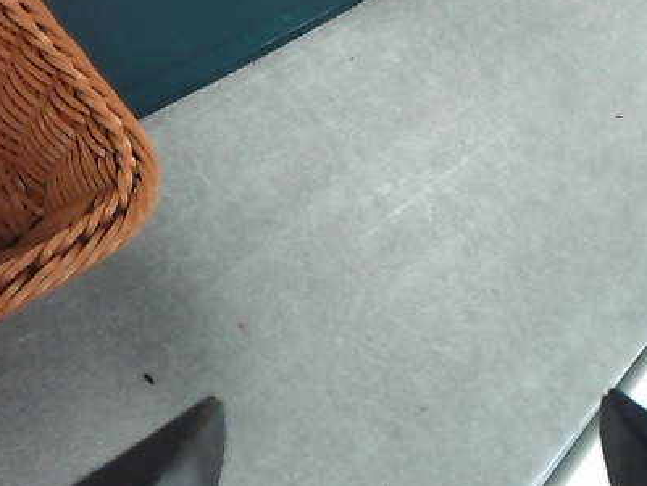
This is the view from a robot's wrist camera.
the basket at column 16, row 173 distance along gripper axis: 18 cm.
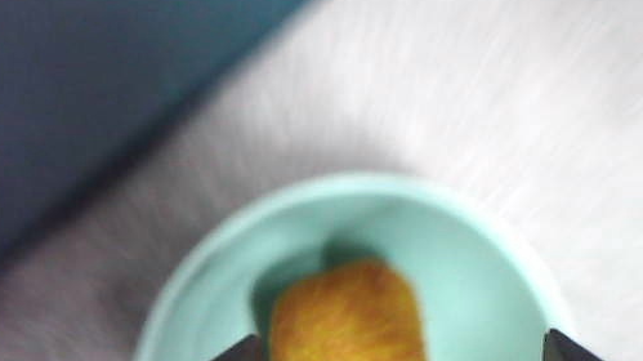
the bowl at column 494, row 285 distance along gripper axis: 6 cm.
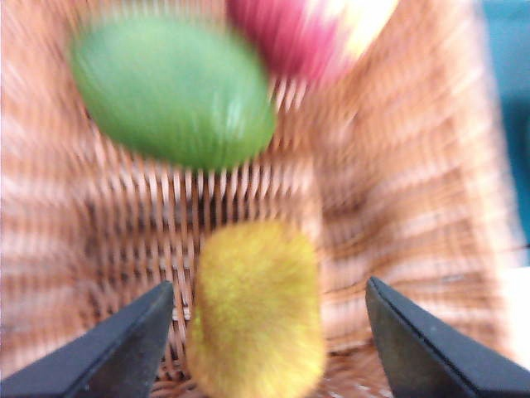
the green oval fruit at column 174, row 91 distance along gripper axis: 4 cm.
